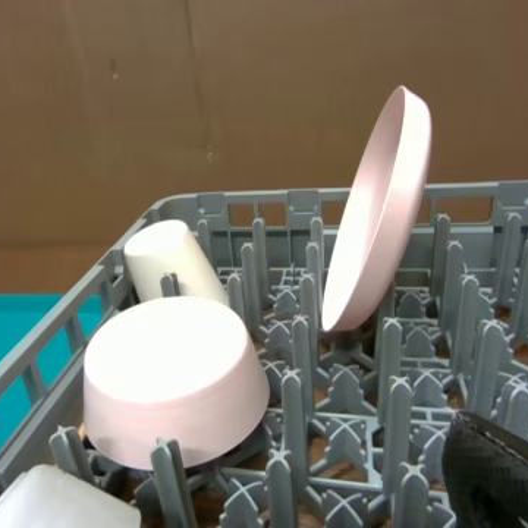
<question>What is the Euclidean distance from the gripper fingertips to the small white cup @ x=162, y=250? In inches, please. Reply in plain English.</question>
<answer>Straight-line range from the fingertips to the small white cup @ x=162, y=250: 11.2 inches.</answer>
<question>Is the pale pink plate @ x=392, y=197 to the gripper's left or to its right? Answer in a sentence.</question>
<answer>Aligning the TCP with the pale pink plate @ x=392, y=197 requires a shift to the right.</answer>
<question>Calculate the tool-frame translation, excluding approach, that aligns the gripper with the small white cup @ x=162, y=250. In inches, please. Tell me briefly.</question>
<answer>It's 1.7 inches to the left and 2.9 inches down.</answer>
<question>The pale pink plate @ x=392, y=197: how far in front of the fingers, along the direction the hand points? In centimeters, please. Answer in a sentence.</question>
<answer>The remaining forward travel before the fingers are even with the pale pink plate @ x=392, y=197 is 17.5 centimeters.</answer>
